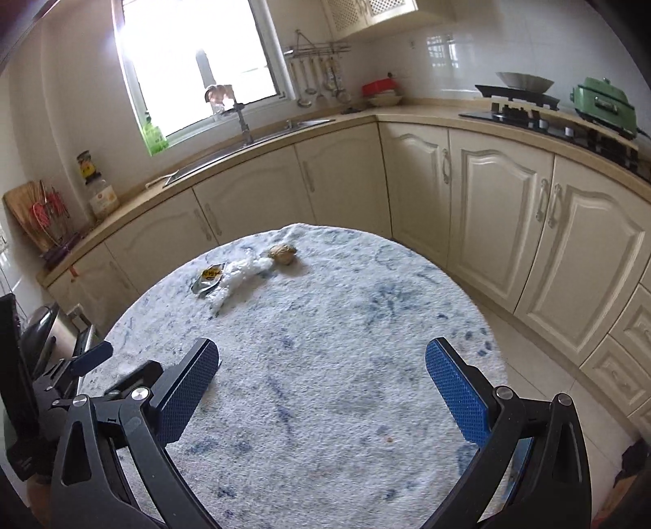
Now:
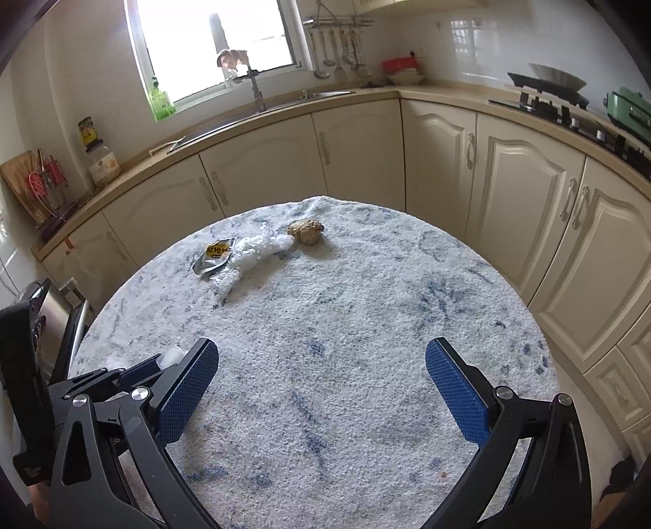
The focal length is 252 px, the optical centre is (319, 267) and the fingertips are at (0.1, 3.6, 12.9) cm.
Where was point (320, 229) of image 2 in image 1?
[293, 251]
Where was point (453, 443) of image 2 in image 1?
[397, 413]
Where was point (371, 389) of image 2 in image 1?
[328, 371]
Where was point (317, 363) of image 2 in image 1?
[288, 354]
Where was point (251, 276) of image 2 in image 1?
[239, 292]
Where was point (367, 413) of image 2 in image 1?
[324, 390]
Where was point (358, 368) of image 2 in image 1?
[319, 356]
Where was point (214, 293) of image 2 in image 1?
[209, 308]
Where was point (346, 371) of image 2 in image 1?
[310, 359]
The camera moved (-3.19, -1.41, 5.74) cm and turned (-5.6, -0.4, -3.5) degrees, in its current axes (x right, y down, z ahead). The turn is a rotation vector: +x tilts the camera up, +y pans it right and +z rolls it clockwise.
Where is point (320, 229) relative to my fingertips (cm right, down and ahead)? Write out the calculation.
Same point in image 1: (293, 251)
Lens distortion: small
With the camera's turn undone = (293, 251) rotated by (5.6, 0.4, 3.5) degrees = (296, 225)
Shift in x = 296 − 320 = -24 px
Pixels from centre = 296 − 319 = -23 px
Depth = (focal length × move right − pixels from centre × move ahead) / shift = (252 × (-3.19) − (-23) × 5.74) / (-24) = (-803.88 − (-132.02)) / (-24) = -671.86 / (-24) = 28.0 cm
Right of the camera = (x − centre x) × depth / focal length = (320 − 319) × 28.0 / 252 = 0.1 cm
Down from the camera = (y − centre y) × depth / focal length = (229 − 267) × 28.0 / 252 = -4.2 cm
From the fingertips = (right, down, depth) − fingertips = (0.1, -4.2, 28.0) − (0.1, 3.6, 12.9) = (0.0, -7.8, 15.1) cm
Between the fingers? no
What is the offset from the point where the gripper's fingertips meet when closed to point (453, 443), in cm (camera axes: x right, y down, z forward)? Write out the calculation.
Same point in image 1: (397, 413)
Lens distortion: too large to triangulate
Depth by eye ≈ 11.4 cm
Right of the camera ≈ 8.5 cm
Down from the camera ≈ 11.2 cm
From the fingertips = (right, down, depth) − fingertips = (8.5, 11.2, 11.4) − (0.1, 3.6, 12.9) = (8.4, 7.6, -1.5) cm
Between the fingers? no
